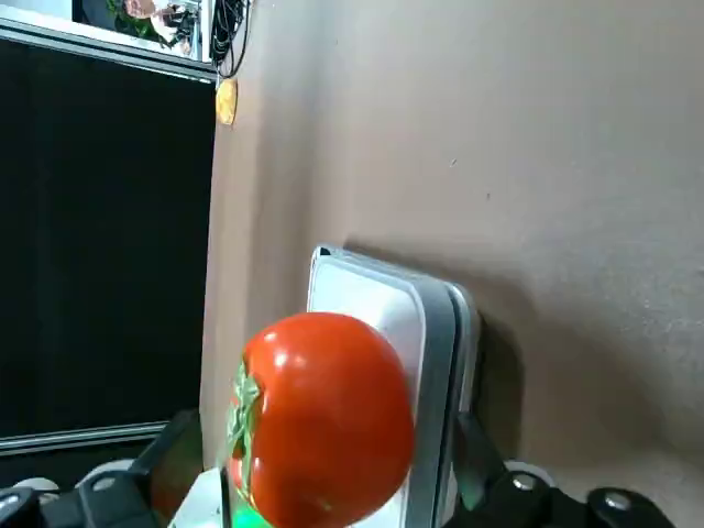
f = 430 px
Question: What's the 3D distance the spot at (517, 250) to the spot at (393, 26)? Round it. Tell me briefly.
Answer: About 7 inches apart.

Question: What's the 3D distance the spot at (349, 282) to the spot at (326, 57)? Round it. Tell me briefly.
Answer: About 10 inches apart.

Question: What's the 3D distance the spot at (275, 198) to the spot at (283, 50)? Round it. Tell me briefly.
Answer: About 8 inches apart.

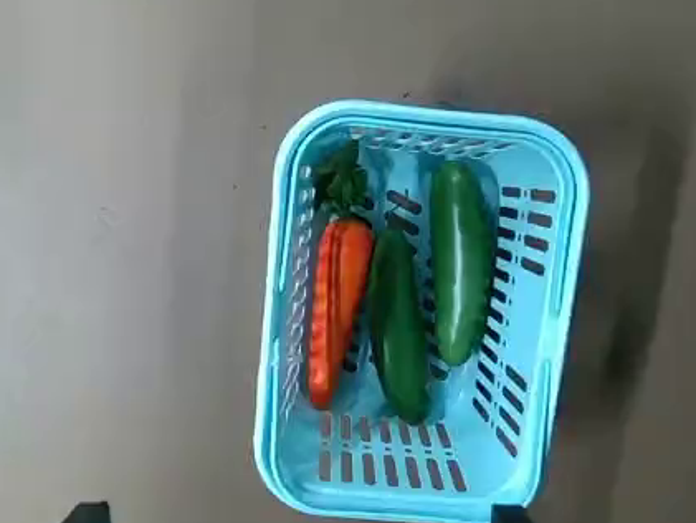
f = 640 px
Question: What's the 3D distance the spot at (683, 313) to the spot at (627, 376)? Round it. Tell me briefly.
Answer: About 3 inches apart.

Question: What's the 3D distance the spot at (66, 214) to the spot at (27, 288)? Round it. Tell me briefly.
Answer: About 3 inches apart.

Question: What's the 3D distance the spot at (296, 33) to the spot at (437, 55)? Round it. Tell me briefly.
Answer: About 5 inches apart.

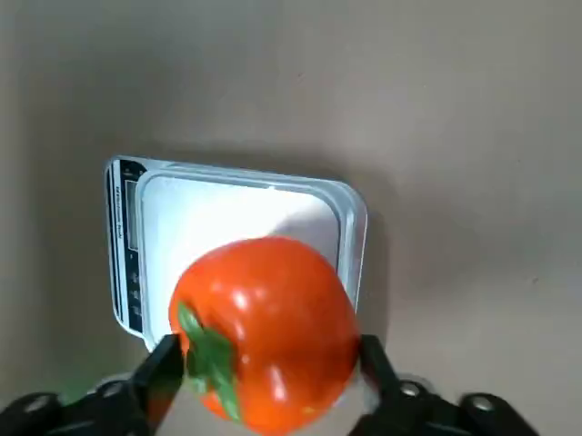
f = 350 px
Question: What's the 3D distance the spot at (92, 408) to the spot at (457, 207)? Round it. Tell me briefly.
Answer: About 7 inches apart.

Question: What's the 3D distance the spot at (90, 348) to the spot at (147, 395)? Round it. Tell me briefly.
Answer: About 12 inches apart.

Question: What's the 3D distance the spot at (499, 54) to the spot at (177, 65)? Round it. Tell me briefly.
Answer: About 8 inches apart.

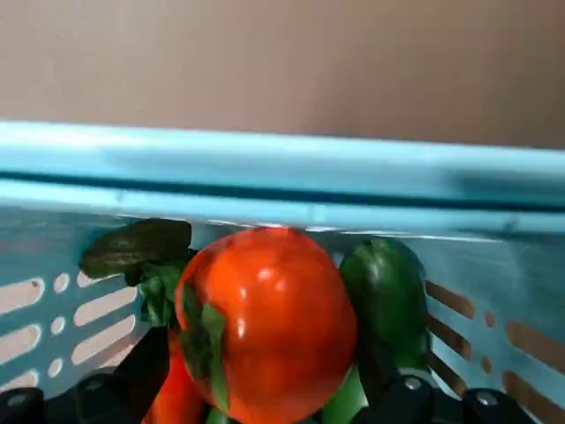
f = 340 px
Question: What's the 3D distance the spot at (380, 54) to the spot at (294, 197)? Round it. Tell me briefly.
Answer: About 7 inches apart.

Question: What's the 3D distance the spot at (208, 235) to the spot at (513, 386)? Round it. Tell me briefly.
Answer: About 6 inches apart.

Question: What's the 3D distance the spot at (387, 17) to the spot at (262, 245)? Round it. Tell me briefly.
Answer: About 6 inches apart.

